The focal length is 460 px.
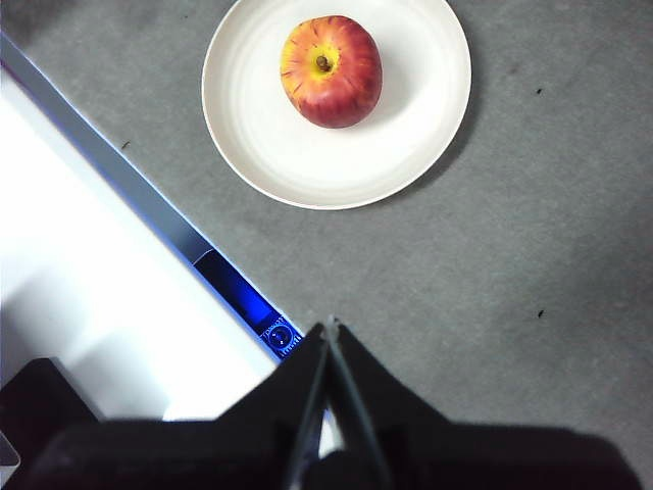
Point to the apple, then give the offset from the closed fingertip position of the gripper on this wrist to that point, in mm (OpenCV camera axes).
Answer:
(332, 69), offset (-2, -141, 172)

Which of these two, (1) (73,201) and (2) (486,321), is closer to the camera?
(2) (486,321)

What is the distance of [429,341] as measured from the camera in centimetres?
33.2

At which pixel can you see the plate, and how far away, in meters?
[408, 134], 0.351 meters

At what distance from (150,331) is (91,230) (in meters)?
0.097

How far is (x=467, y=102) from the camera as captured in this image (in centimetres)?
35.4

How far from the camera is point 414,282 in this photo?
1.114 feet

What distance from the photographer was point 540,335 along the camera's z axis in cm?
32.4

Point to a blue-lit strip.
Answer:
(246, 307)

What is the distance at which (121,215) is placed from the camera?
0.369m

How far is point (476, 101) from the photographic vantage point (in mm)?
352

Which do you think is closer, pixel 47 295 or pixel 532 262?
pixel 532 262

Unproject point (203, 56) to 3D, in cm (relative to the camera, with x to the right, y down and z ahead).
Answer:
(-11.0, -15.6, 38.6)

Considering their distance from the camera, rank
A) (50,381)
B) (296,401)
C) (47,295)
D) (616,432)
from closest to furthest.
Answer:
(296,401) < (616,432) < (50,381) < (47,295)

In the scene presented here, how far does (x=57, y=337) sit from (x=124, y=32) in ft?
0.852

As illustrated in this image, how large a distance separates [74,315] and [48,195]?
4.04 inches

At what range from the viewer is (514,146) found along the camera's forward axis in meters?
0.344

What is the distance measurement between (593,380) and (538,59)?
236 mm

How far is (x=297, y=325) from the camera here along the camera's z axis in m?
0.345

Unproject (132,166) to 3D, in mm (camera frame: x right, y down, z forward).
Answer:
(-165, -63, 377)
